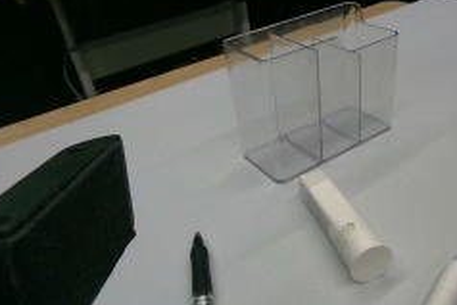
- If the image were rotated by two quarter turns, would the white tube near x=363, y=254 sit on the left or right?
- left
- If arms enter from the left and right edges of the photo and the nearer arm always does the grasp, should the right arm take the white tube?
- yes
